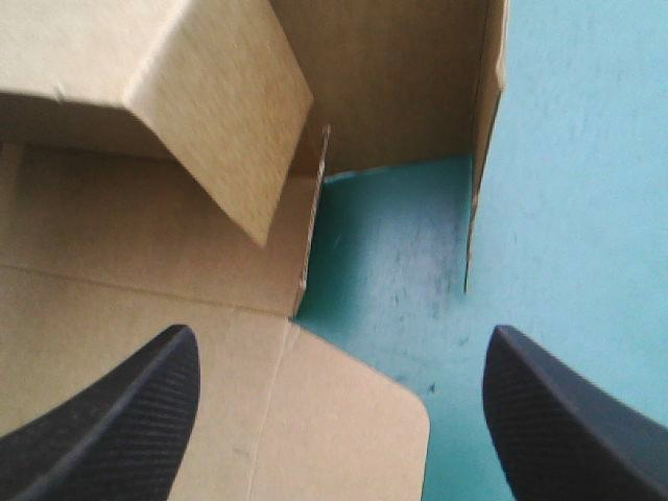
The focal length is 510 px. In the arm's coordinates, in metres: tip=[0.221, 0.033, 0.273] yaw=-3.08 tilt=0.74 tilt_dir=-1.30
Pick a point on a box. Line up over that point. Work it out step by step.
Box: pixel (428, 73)
Spot straight below the gripper: (392, 398)
Gap right in the picture ≈ 0.028 m
Gap up in the picture ≈ 0.161 m
Picture right, in the arm's axes = (cos(yaw), sin(yaw)) = (cos(-3.08), sin(-3.08)) = (-0.998, -0.062)
Picture up, in the arm's axes = (-sin(yaw), cos(yaw)) = (0.062, -0.998)
Move = gap right × picture right + gap up × picture up = 0.028 × (-0.998, -0.062) + 0.161 × (0.062, -0.998) = (-0.018, -0.162) m
Target = tip + move = (0.221, 0.033) + (-0.018, -0.162) = (0.203, -0.129) m
Length of the move = √((-0.018)² + (-0.162)²) = 0.163 m
Lined up to begin with (within 0.02 m)? 0.163 ≥ 0.02, so no
